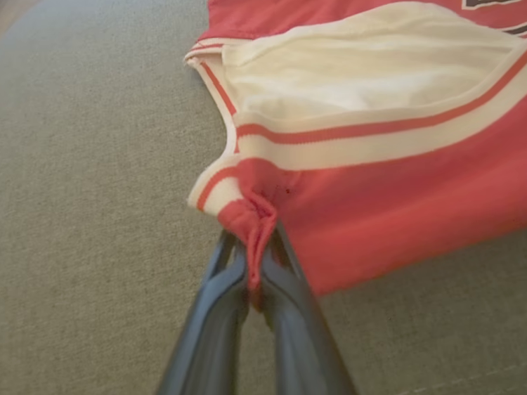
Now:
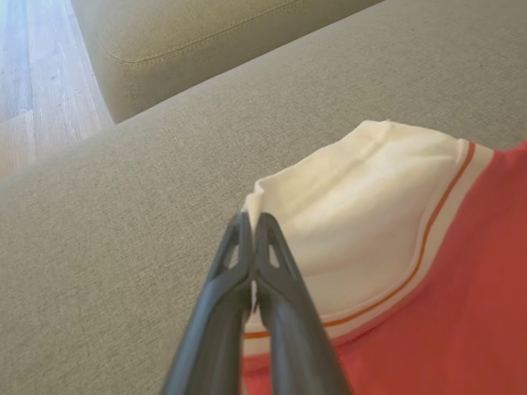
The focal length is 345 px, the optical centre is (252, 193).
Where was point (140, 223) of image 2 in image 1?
out of view
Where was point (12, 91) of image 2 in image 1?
out of view
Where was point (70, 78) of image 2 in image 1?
out of view
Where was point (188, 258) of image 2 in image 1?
out of view
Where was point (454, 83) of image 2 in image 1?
out of view
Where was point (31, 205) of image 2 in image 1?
out of view
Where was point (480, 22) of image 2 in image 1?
out of view
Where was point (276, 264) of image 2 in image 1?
on the gripper
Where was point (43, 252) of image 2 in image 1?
out of view
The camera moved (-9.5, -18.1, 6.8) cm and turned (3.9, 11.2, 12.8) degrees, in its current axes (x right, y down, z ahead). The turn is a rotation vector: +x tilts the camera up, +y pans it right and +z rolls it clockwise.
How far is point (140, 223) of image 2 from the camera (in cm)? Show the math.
Same point in image 1: out of view, so can't triangulate
Depth by eye ≈ 23.3 cm
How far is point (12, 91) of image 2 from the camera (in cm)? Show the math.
Same point in image 1: out of view, so can't triangulate
Depth by eye ≈ 115.7 cm
